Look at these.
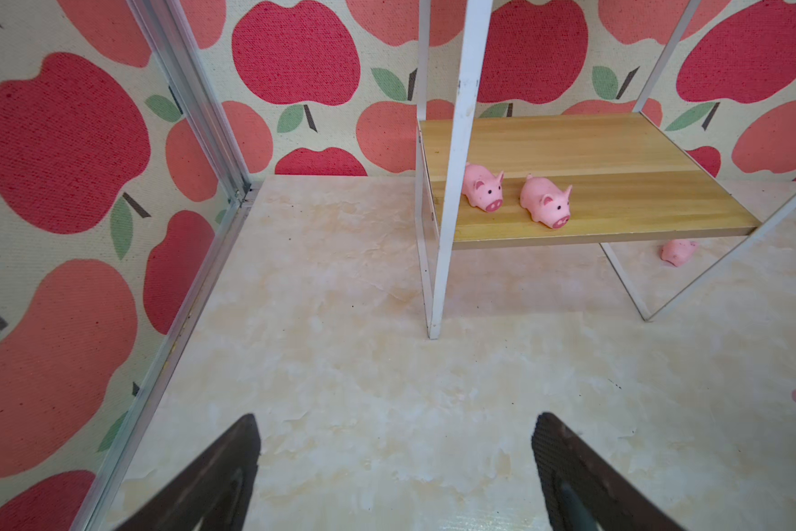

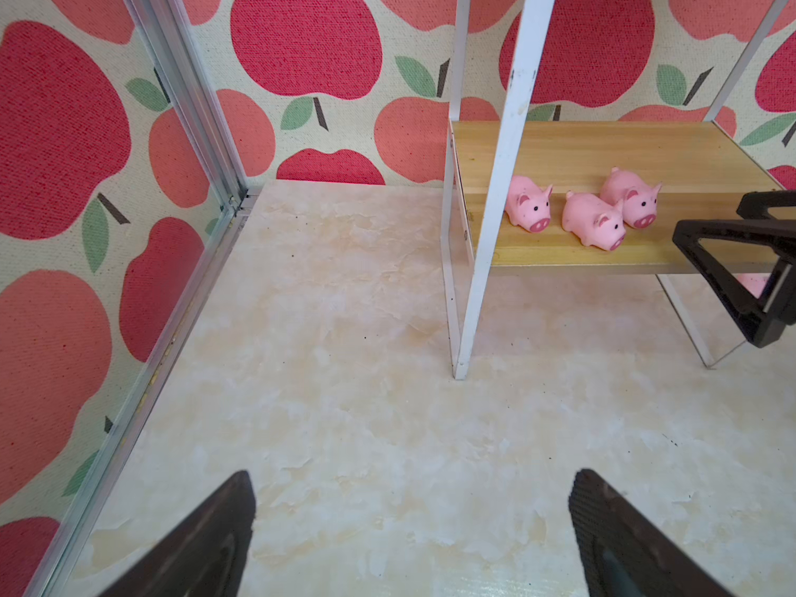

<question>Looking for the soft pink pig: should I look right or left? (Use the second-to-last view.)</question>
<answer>Right.</answer>
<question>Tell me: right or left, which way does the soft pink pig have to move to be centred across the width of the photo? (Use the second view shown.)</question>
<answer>Left.</answer>
